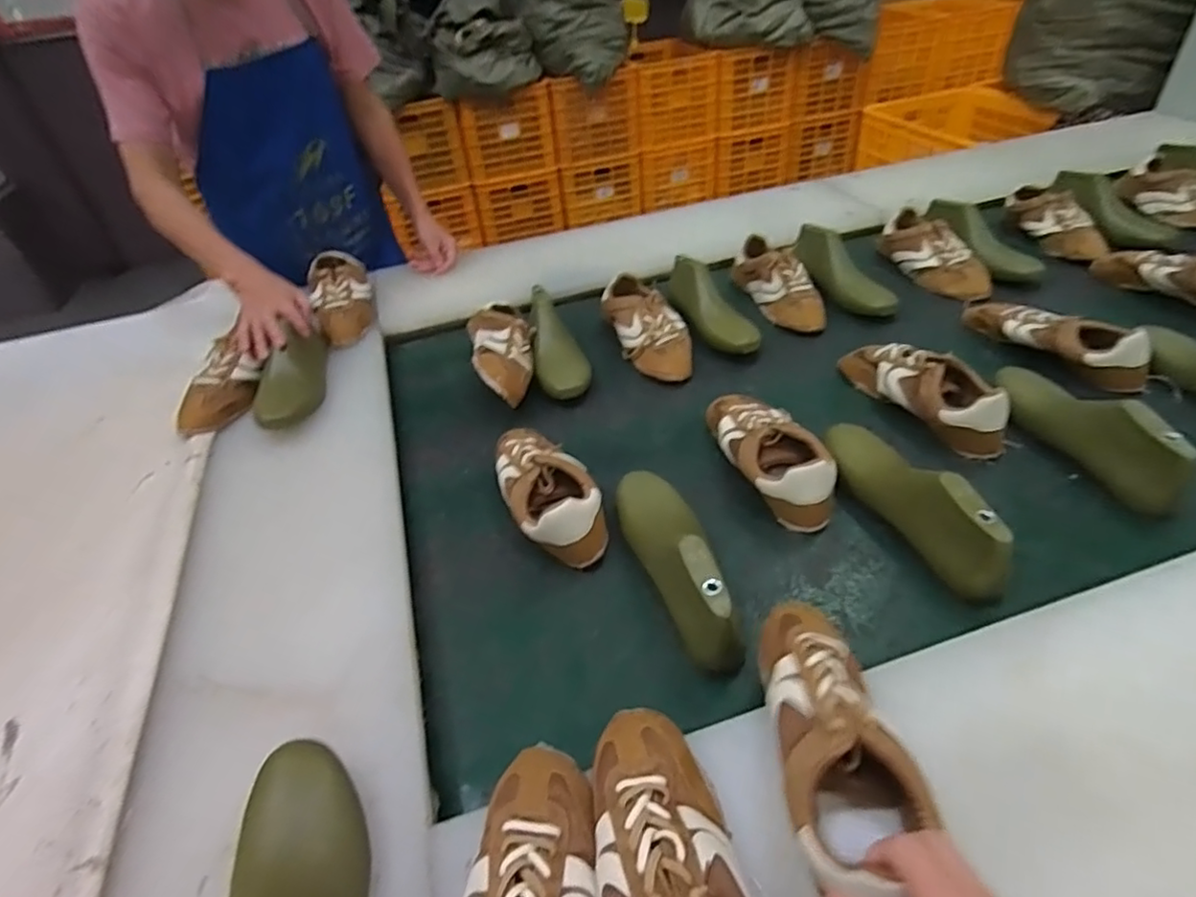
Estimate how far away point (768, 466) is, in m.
0.75
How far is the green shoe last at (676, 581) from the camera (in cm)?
66.4
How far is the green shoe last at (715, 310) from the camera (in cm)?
107.0
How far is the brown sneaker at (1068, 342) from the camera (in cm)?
91.0
